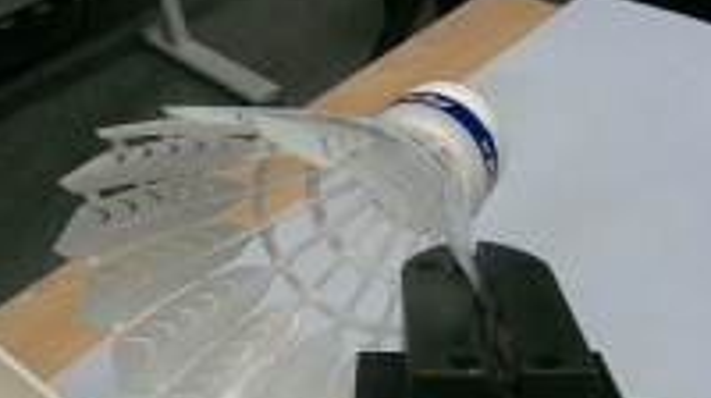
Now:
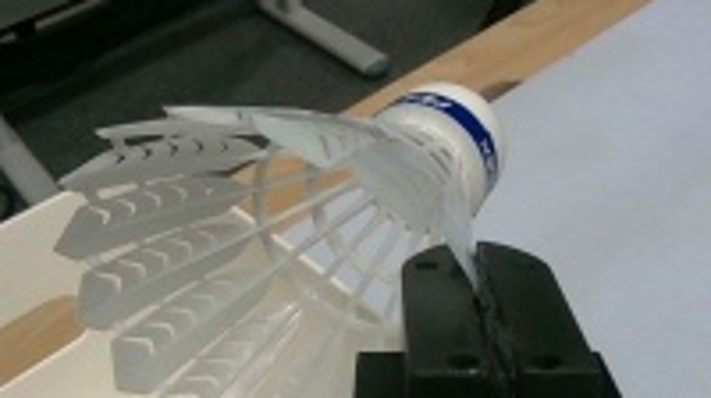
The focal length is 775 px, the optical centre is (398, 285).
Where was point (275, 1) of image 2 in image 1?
[162, 34]
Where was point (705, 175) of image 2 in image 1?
[580, 226]
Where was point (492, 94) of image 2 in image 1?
hidden
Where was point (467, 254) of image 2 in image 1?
on the gripper
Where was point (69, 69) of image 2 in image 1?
out of view
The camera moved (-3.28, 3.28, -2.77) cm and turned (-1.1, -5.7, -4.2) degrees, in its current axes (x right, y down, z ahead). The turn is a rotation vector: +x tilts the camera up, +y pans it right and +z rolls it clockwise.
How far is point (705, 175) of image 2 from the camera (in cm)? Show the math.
Same point in image 1: (580, 226)
Lens distortion: small
Without the rotation = (580, 226) rotated by (1.1, 5.7, 4.2) degrees = (668, 226)
Disparity in y = 226 - 175 = 51 px
Pixels from centre = 226 - 285 = -59 px
Depth = (focal length × move down - pixels from centre × move ahead) / disparity = (775 × 3.28 - (-59) × (-2.77)) / 51 = (2542 - 163.43) / 51 = 2378.57 / 51 = 46.6 cm
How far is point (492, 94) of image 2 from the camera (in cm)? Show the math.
Same point in image 1: hidden, so can't triangulate
Depth ≈ 58.5 cm
